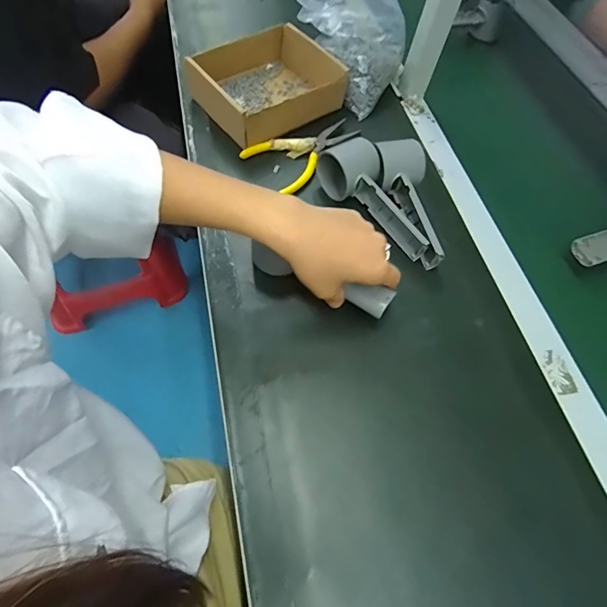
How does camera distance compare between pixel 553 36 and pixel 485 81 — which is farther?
pixel 485 81

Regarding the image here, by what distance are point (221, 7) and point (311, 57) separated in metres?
0.256

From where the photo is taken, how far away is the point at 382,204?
0.456 meters

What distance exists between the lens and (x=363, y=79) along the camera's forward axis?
53.2cm

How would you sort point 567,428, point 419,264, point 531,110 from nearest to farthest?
1. point 567,428
2. point 419,264
3. point 531,110

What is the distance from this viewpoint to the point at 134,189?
0.882 feet

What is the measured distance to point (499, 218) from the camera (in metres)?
0.857

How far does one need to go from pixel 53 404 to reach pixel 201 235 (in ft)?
0.806

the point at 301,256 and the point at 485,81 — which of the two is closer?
the point at 301,256

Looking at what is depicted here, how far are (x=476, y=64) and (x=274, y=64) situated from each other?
399 mm

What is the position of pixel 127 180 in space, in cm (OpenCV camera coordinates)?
(-11.6, -8.1, 26.6)

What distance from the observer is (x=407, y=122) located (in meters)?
0.557

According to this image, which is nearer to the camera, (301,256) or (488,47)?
(301,256)

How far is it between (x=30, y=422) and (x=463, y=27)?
0.834 metres

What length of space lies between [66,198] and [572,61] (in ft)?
2.629

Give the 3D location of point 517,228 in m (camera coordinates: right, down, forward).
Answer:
(0.450, -0.158, 0.842)

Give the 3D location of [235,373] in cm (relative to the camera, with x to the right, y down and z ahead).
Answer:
(-6.7, 6.9, 39.4)

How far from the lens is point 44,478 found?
0.191 meters

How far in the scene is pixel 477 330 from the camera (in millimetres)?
402

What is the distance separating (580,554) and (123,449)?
402 millimetres

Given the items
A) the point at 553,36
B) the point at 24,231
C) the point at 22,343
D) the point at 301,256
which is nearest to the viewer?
the point at 22,343

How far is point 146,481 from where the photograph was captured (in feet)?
1.269

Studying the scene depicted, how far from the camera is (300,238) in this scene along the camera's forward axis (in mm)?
306
